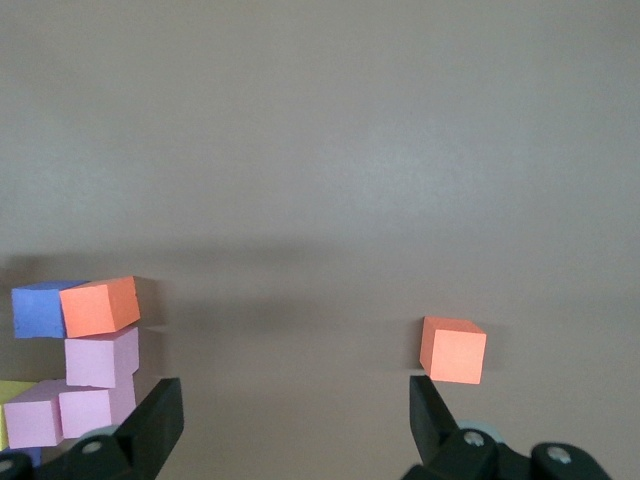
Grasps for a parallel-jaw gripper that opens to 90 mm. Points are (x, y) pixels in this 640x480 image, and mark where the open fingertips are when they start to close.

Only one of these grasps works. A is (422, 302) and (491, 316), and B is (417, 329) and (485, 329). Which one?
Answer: B

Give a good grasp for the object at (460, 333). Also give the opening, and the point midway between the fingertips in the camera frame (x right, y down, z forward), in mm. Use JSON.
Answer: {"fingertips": [[431, 379], [451, 312]], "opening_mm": 89, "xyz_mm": [149, 130, 480]}

